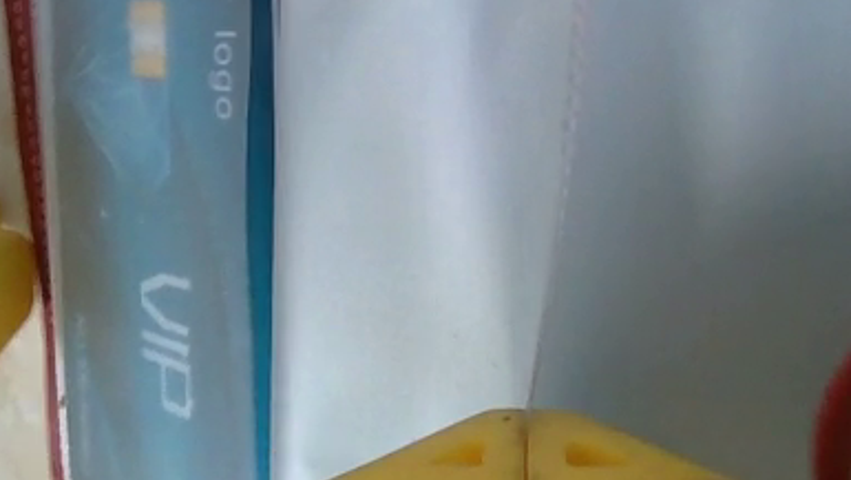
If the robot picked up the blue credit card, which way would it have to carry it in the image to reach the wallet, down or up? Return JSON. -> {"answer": "down"}
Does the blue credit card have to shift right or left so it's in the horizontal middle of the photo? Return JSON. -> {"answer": "right"}
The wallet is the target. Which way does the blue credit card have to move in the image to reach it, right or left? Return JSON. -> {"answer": "right"}
